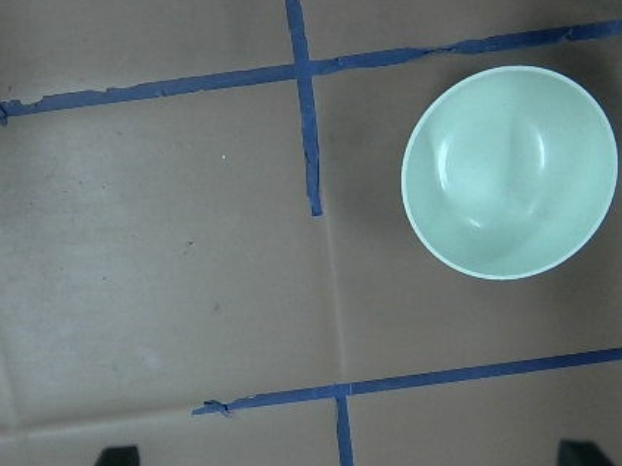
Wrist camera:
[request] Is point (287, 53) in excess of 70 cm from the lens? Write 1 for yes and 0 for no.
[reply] 0
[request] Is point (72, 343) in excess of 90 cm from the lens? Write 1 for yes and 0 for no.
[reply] 0
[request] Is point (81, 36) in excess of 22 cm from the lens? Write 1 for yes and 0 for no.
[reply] 1
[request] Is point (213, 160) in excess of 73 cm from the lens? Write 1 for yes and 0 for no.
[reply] 0
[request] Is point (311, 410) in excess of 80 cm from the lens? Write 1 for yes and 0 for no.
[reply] 0
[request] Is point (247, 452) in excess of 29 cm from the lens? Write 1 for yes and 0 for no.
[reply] 1
